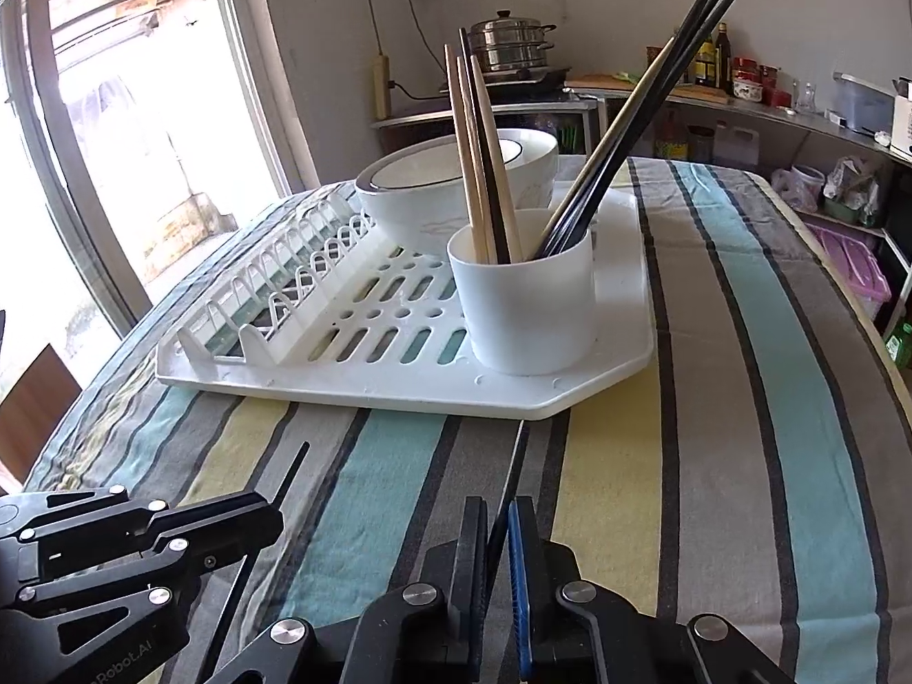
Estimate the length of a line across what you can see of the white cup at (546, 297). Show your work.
Actual size: about 6.2 cm
Opposite edges: (460, 302), (593, 295)
Apparent size = sqrt((593 - 460)^2 + (302 - 295)^2) = 133 px
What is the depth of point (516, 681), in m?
0.124
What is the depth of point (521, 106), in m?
0.939
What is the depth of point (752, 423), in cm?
17.9
